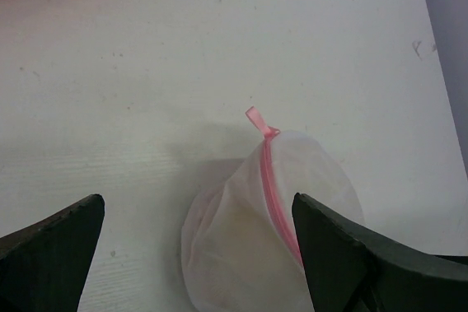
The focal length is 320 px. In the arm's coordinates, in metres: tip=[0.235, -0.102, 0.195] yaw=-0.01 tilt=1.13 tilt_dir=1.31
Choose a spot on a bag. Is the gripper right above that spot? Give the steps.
Bag: at (255, 238)
Going straight down, the gripper lands at: (115, 204)
Gap right in the image ≈ 0.093 m
Gap up in the image ≈ -0.028 m
Image right, in the arm's axes = (cos(yaw), sin(yaw)) = (cos(-0.01), sin(-0.01)) = (1.000, -0.010)
Image up, in the arm's axes = (-sin(yaw), cos(yaw)) = (0.010, 1.000)
Move = gap right · image right + gap up · image up = 0.093 · (1.000, -0.010) + (-0.028) · (0.010, 1.000) = (0.093, -0.029) m
New position = tip + move = (0.235, -0.102) + (0.093, -0.029) = (0.328, -0.131) m
Distance to move = √(0.093² + (-0.029)²) = 0.097 m
Lined up (within 0.02 m)? 0.097 ≥ 0.02, so no
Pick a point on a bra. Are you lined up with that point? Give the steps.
Bra: at (239, 258)
Going straight down, the gripper lands at: (115, 204)
Gap right in the image ≈ 0.086 m
Gap up in the image ≈ -0.045 m
Image right, in the arm's axes = (cos(yaw), sin(yaw)) = (cos(-0.01), sin(-0.01)) = (1.000, -0.010)
Image up, in the arm's axes = (-sin(yaw), cos(yaw)) = (0.010, 1.000)
Move = gap right · image right + gap up · image up = 0.086 · (1.000, -0.010) + (-0.045) · (0.010, 1.000) = (0.086, -0.046) m
New position = tip + move = (0.235, -0.102) + (0.086, -0.046) = (0.321, -0.148) m
Distance to move = √(0.086² + (-0.046)²) = 0.098 m
Lined up (within 0.02 m)? 0.098 ≥ 0.02, so no
